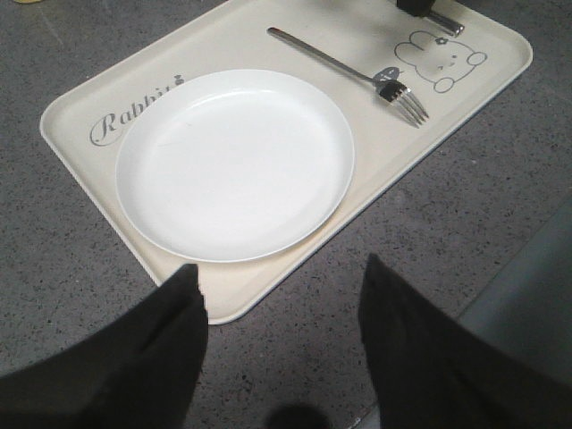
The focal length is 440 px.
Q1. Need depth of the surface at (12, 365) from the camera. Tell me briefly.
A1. The depth of the surface at (12, 365) is 0.283m.

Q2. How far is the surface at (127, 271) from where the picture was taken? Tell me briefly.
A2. The scene depth at the surface at (127, 271) is 0.314m.

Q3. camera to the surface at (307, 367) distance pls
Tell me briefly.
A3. The surface at (307, 367) lies at roughly 0.271m from the camera.

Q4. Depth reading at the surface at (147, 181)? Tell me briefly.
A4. The scene depth at the surface at (147, 181) is 0.349m.

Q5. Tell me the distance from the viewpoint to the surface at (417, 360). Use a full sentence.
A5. The distance from the camera to the surface at (417, 360) is 0.084m.

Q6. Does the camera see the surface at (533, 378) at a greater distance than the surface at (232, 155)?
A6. No

